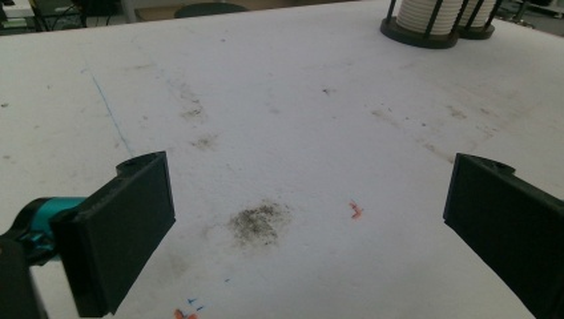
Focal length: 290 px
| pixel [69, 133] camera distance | 8 inches. |
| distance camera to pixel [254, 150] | 8 inches. |
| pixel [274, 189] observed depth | 7 inches. |
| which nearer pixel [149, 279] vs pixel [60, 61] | Pixel [149, 279]. |
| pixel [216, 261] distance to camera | 5 inches. |
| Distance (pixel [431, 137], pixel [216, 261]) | 7 inches. |
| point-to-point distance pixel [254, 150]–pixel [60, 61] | 9 inches. |
